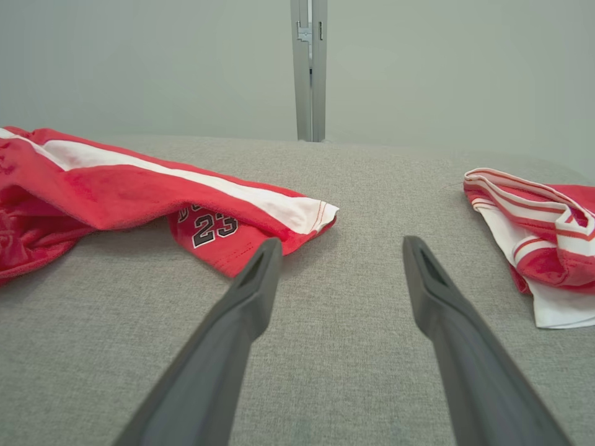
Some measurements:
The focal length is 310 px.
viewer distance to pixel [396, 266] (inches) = 9.0
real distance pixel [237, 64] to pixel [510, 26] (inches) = 22.9
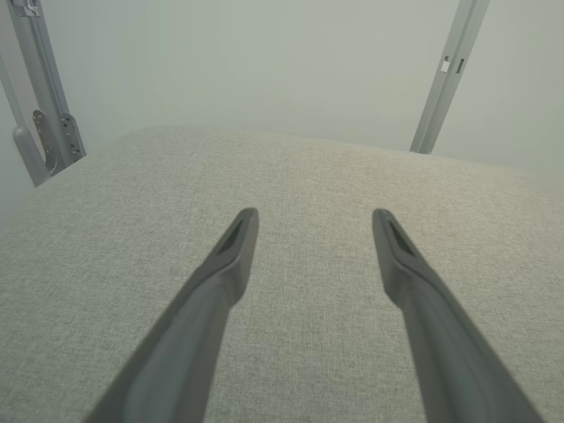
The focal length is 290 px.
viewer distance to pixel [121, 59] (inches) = 25.9
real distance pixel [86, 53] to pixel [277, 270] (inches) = 28.4
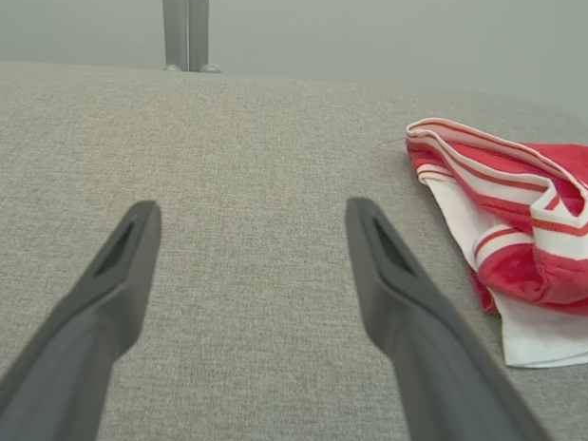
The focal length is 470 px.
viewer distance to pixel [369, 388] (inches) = 8.1
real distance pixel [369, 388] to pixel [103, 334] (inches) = 6.0
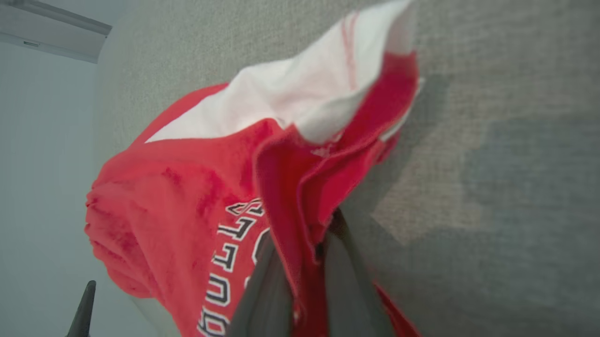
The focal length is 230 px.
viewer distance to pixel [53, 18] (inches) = 24.1
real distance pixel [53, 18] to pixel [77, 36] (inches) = 2.7
